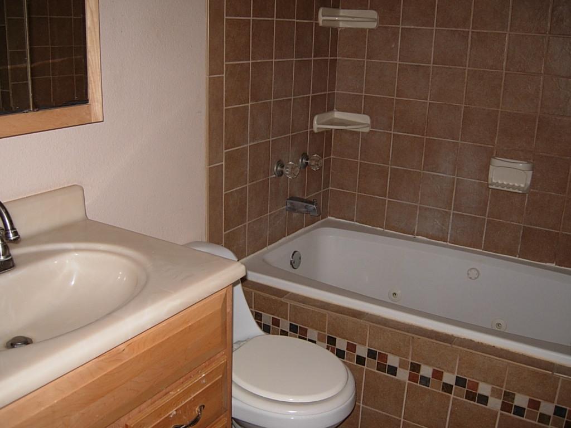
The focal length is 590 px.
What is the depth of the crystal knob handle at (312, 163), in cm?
260.6
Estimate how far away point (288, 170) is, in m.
2.42
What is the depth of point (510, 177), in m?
2.38
